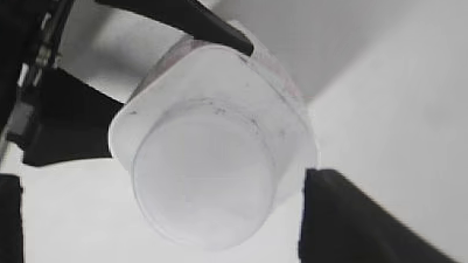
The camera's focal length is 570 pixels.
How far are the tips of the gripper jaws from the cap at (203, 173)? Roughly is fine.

4 cm

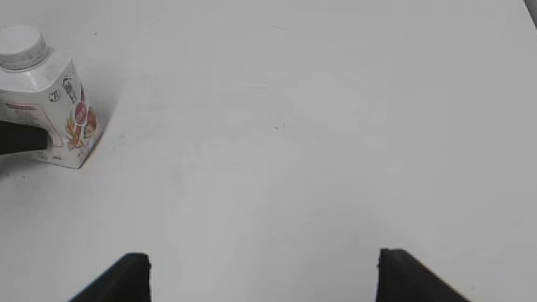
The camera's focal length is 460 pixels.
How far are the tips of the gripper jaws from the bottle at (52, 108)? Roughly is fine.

34 cm

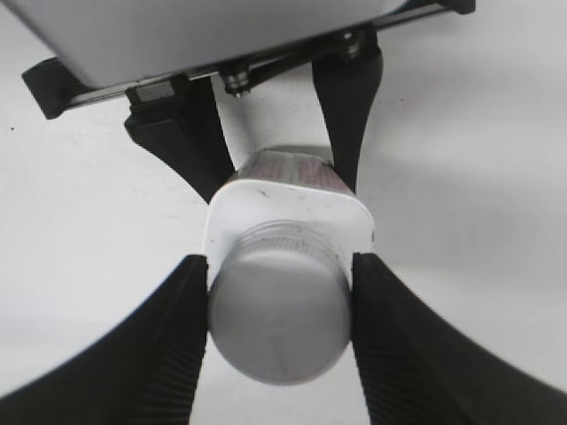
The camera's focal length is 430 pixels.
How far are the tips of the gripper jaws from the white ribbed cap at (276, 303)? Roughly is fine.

1 cm

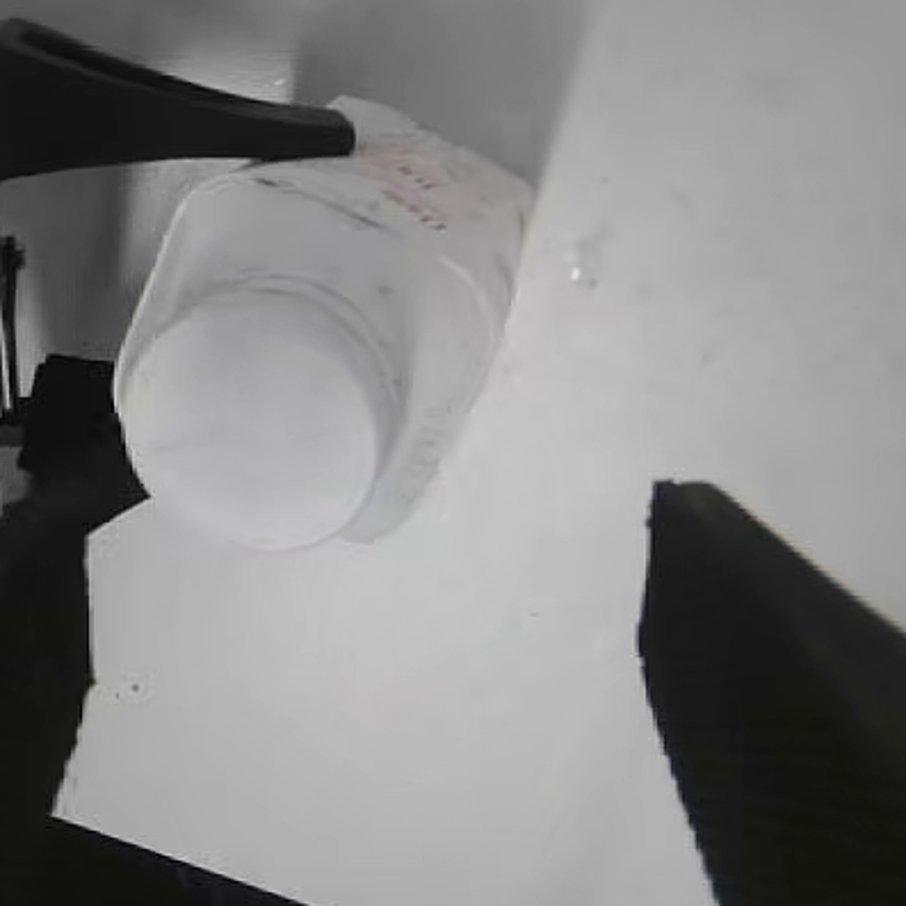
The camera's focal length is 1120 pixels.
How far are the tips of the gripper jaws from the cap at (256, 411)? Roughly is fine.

5 cm

